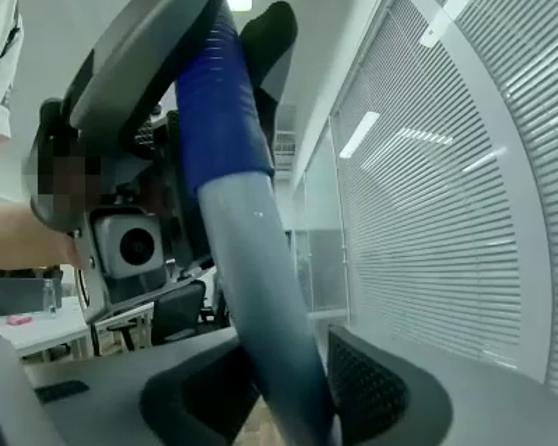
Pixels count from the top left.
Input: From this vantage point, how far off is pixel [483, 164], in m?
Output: 0.454 m
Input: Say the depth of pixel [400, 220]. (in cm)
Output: 90.5 cm
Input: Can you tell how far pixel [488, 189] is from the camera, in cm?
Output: 44.5 cm
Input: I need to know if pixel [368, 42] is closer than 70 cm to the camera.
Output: No
